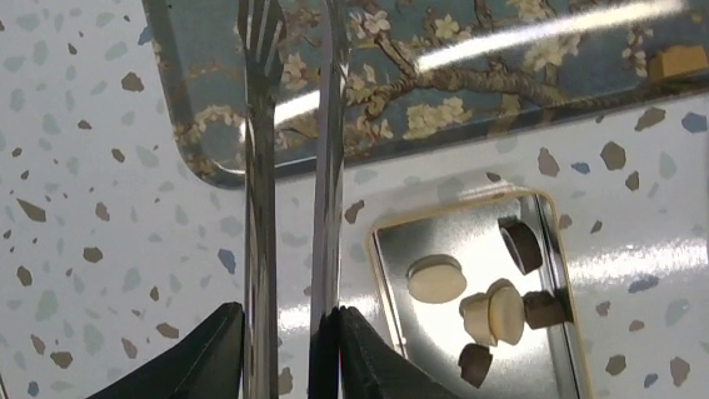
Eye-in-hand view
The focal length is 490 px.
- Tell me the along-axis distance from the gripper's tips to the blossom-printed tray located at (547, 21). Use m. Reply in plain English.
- Measured along the approach axis, the fingertips are short of the blossom-printed tray located at (547, 21) by 0.223 m.
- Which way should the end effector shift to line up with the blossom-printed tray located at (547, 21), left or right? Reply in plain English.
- The blossom-printed tray located at (547, 21) lies to the gripper's right.
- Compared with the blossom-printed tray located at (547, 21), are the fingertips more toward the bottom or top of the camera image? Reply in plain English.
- The fingertips are nearer the bottom of the camera image than the blossom-printed tray located at (547, 21).
